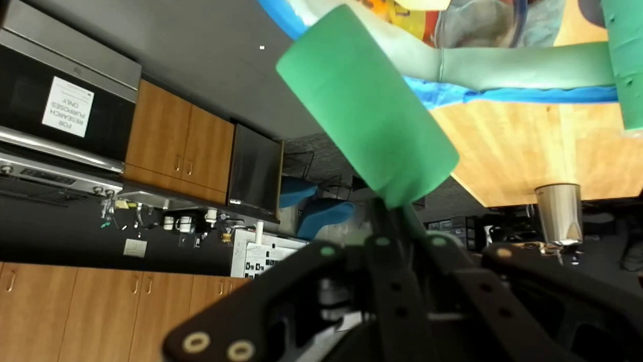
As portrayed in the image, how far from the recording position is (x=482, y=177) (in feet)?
3.131

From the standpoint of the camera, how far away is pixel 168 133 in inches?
88.16

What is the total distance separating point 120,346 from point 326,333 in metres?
2.417

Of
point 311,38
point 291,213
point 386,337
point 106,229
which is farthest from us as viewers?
point 291,213

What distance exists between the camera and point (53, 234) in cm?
217.8

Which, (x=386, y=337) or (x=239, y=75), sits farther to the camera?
(x=239, y=75)

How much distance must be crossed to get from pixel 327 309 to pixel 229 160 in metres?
2.467

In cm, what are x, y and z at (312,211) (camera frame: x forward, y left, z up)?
(299.4, 7.4, -23.7)

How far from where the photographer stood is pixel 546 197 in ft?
3.794

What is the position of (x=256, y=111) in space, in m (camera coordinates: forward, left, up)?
(2.514, 0.425, 0.460)

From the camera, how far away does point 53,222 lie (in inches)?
86.47

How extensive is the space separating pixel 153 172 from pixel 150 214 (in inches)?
23.62

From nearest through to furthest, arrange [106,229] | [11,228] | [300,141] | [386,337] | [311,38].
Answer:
1. [386,337]
2. [311,38]
3. [11,228]
4. [106,229]
5. [300,141]

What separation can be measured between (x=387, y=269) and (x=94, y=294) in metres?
2.382

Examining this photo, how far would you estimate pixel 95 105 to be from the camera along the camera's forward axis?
1900 mm

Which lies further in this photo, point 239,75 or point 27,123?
point 239,75

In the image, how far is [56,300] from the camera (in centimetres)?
191.8

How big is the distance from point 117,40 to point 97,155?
630 millimetres

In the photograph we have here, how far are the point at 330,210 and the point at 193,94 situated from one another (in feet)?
4.225

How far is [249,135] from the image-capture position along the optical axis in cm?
265.8

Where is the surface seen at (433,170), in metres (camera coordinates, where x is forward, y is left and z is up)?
(0.144, -0.042, 0.004)

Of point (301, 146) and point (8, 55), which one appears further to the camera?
point (301, 146)

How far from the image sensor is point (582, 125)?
0.734 meters
